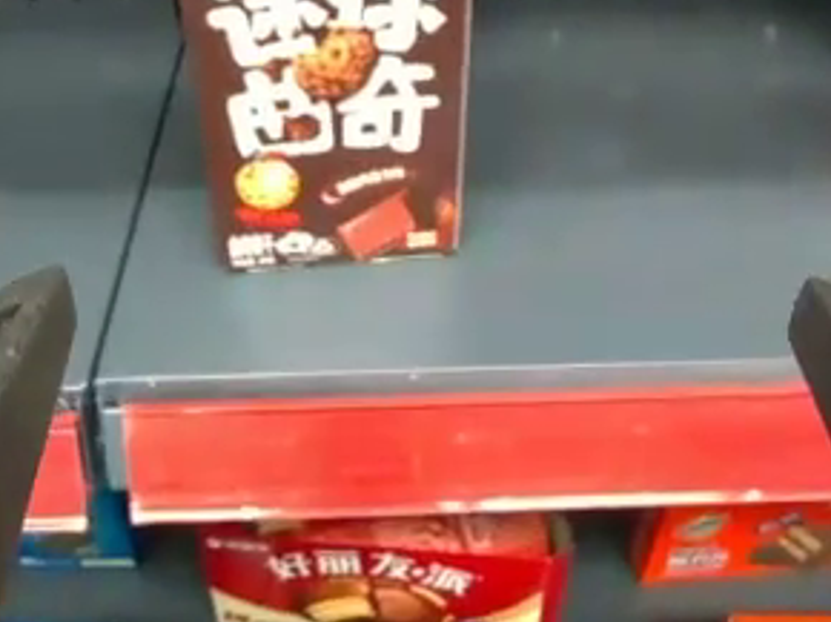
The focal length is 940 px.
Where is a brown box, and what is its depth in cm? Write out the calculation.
Pixel: (313, 30)
Edges: (190, 41), (468, 41)
Apparent size = 468 - 190 = 278 px
Actual size ≈ 8.6 cm
Depth = focal length · actual size / apparent size = 940 · 8.6 / 278 = 29.1 cm
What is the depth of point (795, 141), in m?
0.408
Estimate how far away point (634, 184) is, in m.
0.384
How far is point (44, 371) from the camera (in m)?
0.111
